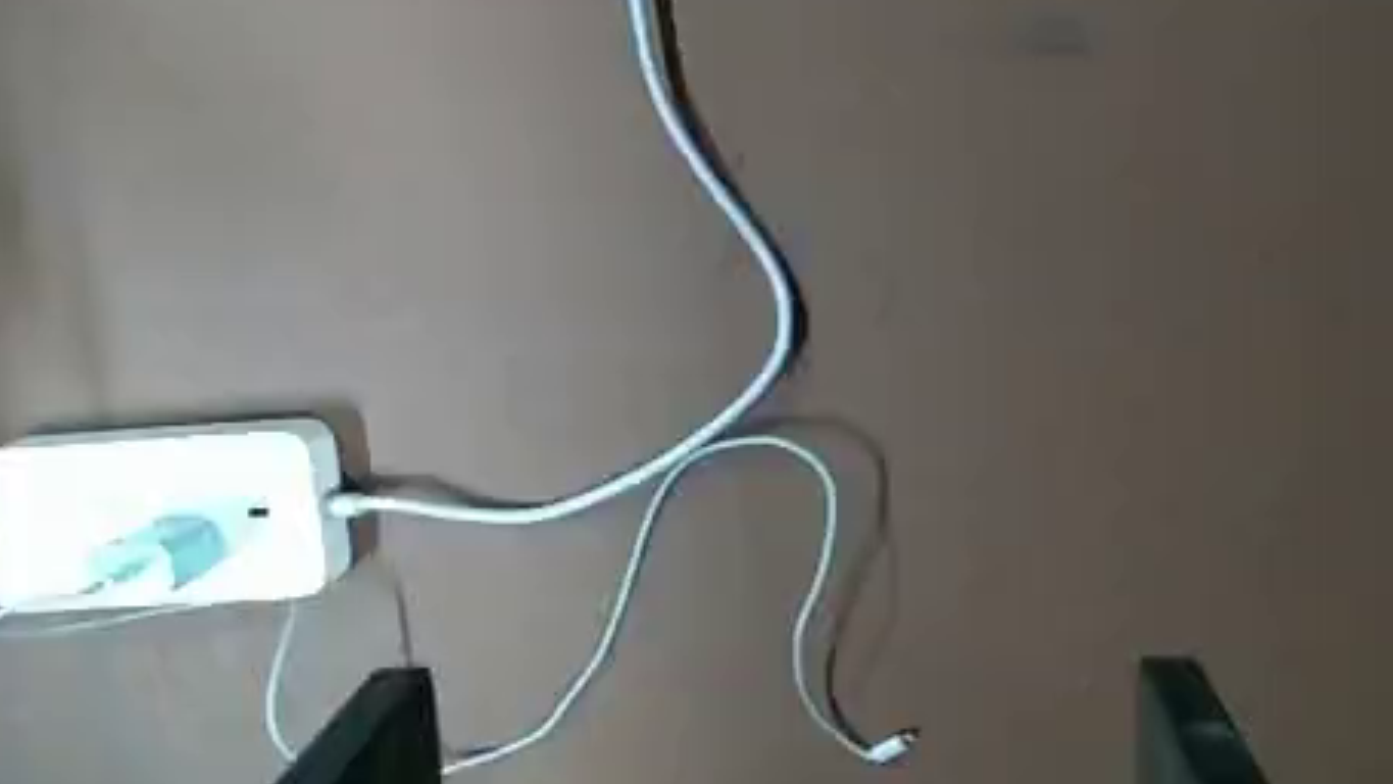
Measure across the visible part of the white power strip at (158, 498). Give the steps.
Actual span ≈ 8.6 cm
Edge pixels: (154, 430), (166, 604)
Span in pixels = √((166 − 154)² + (604 − 430)²) = 174 px
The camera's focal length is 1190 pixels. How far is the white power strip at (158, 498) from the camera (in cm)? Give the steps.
Distance from the camera = focal length × actual span ÷ span in pixels = 1190 × 8.6 ÷ 174 = 58.8 cm
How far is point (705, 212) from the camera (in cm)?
59.3
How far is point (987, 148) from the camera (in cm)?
58.2
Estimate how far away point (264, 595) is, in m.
0.600
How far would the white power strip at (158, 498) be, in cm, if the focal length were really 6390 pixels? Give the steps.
Distance from the camera = focal length × actual span ÷ span in pixels = 6390 × 8.6 ÷ 174 = 315.8 cm
